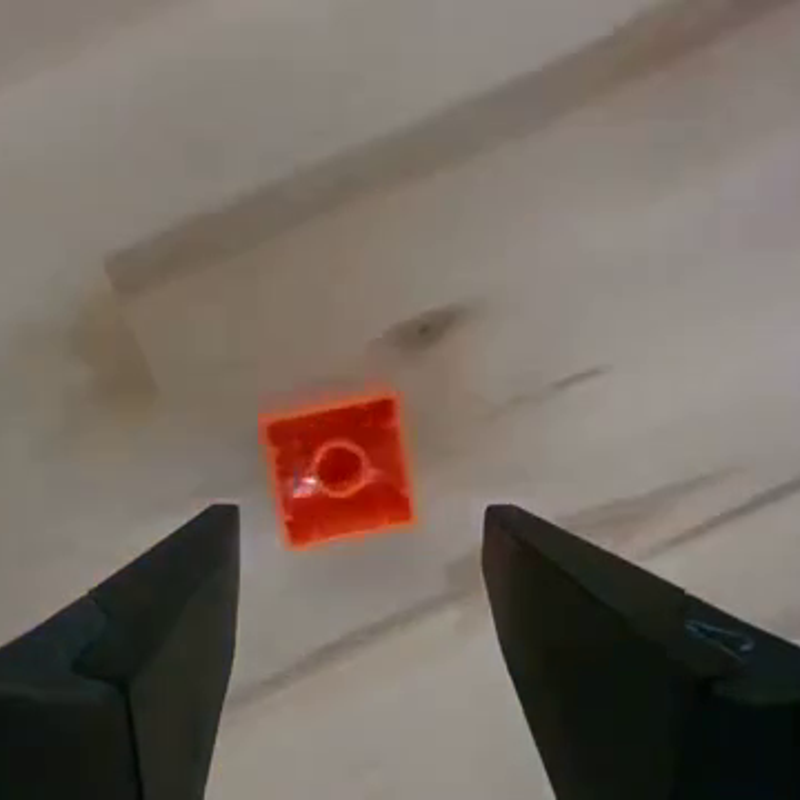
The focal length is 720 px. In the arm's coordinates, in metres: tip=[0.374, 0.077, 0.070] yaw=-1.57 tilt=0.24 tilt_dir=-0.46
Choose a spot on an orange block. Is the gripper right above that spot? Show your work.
Orange block: at (334, 447)
Where the gripper would land: (318, 457)
Gap right in the picture ≈ 0.004 m
Gap up in the picture ≈ 0.003 m
Picture right, in the arm's axes = (cos(yaw), sin(yaw)) = (cos(-1.57), sin(-1.57)) = (0.001, -1.000)
Picture up, in the arm's axes = (-sin(yaw), cos(yaw)) = (1.000, 0.001)
Move = gap right × picture right + gap up × picture up = 0.004 × (0.001, -1.000) + 0.003 × (1.000, 0.001) = (0.003, -0.004) m
Goal = tip + move = (0.374, 0.077) + (0.003, -0.004) = (0.377, 0.073) m
Length of the move = √(0.003² + (-0.004)²) = 0.005 m
Lined up (within 0.02 m)? 0.005 < 0.02, so yes
